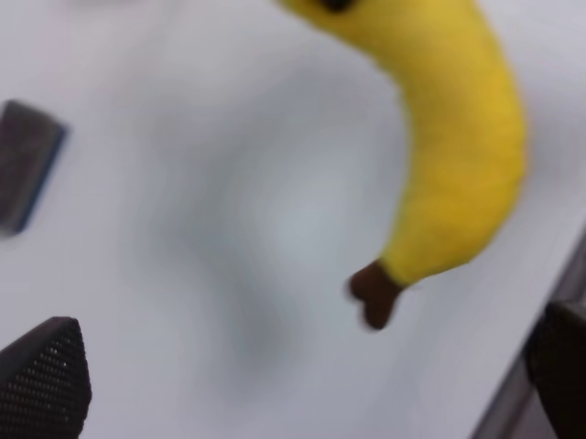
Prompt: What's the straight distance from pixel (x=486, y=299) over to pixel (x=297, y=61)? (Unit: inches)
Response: 10.0

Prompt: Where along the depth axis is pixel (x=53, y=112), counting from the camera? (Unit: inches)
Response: 19.7

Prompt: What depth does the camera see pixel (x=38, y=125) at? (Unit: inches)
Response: 19.2

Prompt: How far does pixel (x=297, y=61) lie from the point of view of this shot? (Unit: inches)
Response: 19.2

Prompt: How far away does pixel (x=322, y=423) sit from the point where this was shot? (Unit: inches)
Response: 17.2

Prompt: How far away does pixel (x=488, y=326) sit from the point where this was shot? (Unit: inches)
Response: 17.3

